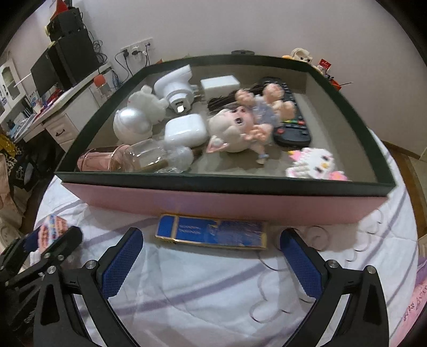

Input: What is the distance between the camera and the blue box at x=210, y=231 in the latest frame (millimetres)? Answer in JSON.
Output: {"value_mm": 109}
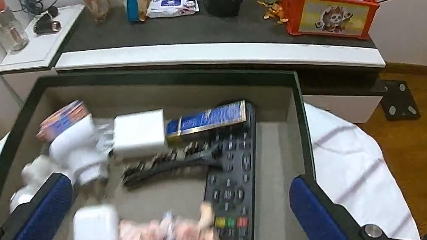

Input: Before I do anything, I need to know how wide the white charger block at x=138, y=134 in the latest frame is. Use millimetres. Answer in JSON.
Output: {"value_mm": 51}
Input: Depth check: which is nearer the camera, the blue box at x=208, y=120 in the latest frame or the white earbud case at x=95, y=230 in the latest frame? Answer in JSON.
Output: {"value": "white earbud case"}
